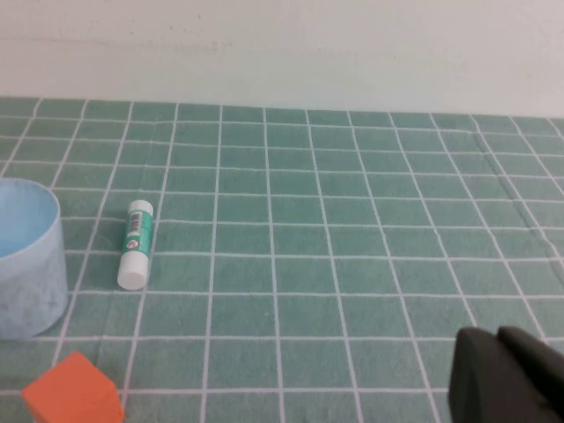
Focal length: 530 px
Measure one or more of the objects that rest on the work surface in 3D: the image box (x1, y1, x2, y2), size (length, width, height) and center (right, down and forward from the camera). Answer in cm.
1. white and green tube: [117, 200, 153, 290], [7.9, 2.1, 2.0], [-11.2, 2.6, 41.2] cm

